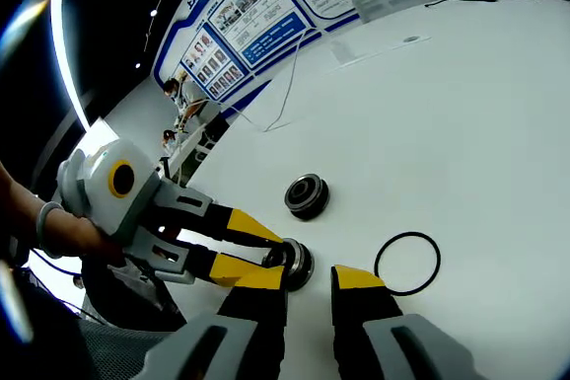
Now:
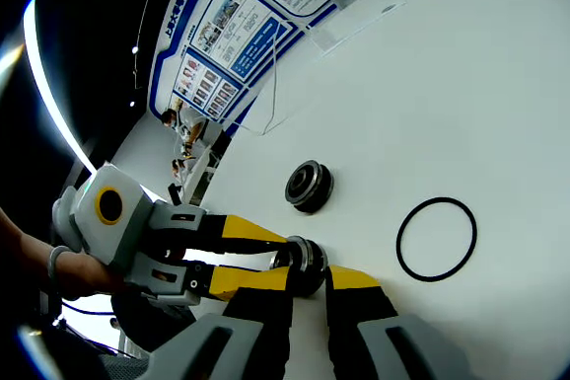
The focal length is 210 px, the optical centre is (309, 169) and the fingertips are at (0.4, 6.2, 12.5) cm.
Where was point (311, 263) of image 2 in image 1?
[302, 264]
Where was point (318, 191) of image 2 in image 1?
[315, 203]
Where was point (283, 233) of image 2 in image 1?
[280, 234]
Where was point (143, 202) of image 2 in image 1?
[152, 179]
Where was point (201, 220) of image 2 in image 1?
[208, 208]
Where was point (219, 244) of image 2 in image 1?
[221, 233]
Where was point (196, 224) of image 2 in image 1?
[203, 211]
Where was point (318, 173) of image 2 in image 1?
[318, 187]
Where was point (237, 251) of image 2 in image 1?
[234, 241]
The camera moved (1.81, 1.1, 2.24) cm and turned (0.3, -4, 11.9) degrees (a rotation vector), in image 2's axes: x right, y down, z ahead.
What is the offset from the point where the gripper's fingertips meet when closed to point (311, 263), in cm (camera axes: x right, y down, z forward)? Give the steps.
Same point in image 1: (302, 264)
Lens distortion: small
Corrected for the turn = (302, 264) rotated by (-0.3, 4, -11.9) degrees = (337, 264)
Parallax in x = 337 - 311 = 26 px
Pixels from centre = 337 - 309 = 28 px
Depth = (focal length * move right - pixels from centre * move ahead) / parallax = (210 * 1.81 - 28 * 2.24) / 26 = (380.1 - 62.72) / 26 = 317.38 / 26 = 12.2 cm
Right of the camera ~ 0.2 cm
Down from the camera ~ 5.8 cm
From the fingertips = (right, down, depth) - fingertips = (0.2, 5.8, 12.2) - (0.4, 6.2, 12.5) = (-0.2, -0.4, -0.3) cm
Between the fingers? yes
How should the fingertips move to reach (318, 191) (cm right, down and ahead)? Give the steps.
Same point in image 1: (315, 203)
Lens distortion: small
Corrected for the turn = (315, 203) rotated by (-0.3, 4, -11.9) degrees = (337, 201)
Parallax in x = 337 - 318 = 19 px
Pixels from centre = 337 - 309 = 28 px
Depth = (focal length * move right - pixels from centre * move ahead) / parallax = (210 * 1.81 - 28 * 2.24) / 19 = (380.1 - 62.72) / 19 = 317.38 / 19 = 16.7 cm
Right of the camera = (x - centre x) * depth / focal length = (318 - 309) * 16.7 / 210 = 0.7 cm
Down from the camera = (y - centre y) * depth / focal length = (191 - 169) * 16.7 / 210 = 1.7 cm
From the fingertips = (right, down, depth) - fingertips = (0.7, 1.7, 16.7) - (0.4, 6.2, 12.5) = (0.3, -4.5, 4.2) cm
Between the fingers? no
